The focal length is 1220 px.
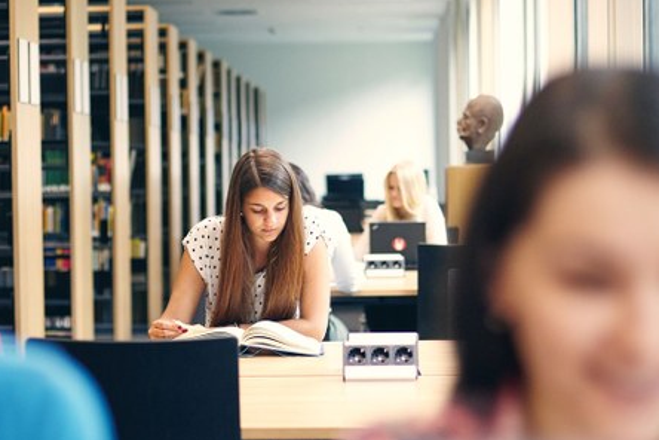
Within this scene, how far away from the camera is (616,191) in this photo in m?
0.70

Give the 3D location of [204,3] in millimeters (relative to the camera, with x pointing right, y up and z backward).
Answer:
(-1515, 2605, -14722)

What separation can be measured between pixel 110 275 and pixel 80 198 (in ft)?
5.29

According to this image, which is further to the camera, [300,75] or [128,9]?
[300,75]

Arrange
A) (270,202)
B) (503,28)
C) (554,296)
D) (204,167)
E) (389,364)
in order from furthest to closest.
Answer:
(204,167)
(503,28)
(270,202)
(389,364)
(554,296)

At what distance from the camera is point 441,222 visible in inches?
253

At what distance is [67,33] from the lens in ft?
23.2

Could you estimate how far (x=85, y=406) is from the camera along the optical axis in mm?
704

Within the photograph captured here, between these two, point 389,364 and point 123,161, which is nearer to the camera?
point 389,364

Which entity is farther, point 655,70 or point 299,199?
point 299,199

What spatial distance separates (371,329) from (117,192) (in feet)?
11.2

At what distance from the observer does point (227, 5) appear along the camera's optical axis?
1495cm

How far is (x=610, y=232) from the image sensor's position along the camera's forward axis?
69 centimetres

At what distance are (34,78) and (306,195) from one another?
2.22 metres

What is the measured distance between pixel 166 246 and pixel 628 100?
10003mm

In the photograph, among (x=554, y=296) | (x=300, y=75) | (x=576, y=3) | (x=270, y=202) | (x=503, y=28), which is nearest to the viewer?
(x=554, y=296)

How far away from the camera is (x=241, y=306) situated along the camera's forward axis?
11.6 feet

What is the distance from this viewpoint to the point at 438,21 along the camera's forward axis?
56.6 feet

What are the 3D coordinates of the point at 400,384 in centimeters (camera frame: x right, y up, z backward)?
(16, -38, -279)

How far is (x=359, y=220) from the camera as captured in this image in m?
8.26

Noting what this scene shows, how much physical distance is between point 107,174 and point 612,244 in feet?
26.6

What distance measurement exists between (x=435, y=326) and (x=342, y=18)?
12.8 meters

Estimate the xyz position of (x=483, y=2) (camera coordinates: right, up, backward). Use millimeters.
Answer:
(1275, 1809, -10283)
